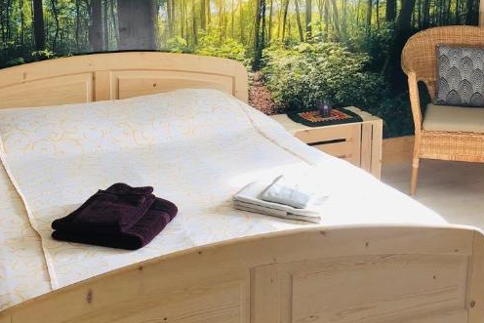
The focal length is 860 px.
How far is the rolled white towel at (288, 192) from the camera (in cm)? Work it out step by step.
Opposite edges: (264, 187), (316, 199)
Actual span ~ 19.7 cm
Span in the image = sqrt((316 - 264)**2 + (199 - 187)**2) = 53 px
Distance from the camera = focal length * actual span / span in the image = 860 * 19.7 / 53 = 319.7 cm
